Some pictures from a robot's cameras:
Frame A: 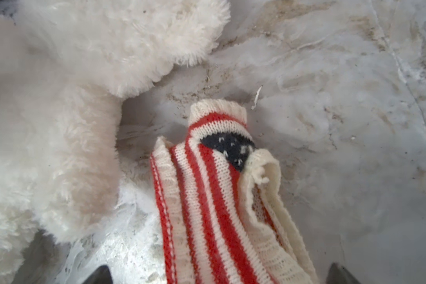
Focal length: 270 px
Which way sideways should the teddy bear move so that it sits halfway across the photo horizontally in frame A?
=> right
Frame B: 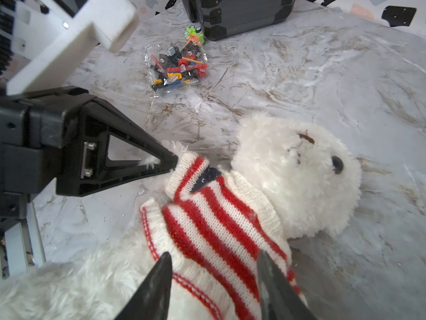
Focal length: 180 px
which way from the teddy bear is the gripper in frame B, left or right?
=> left
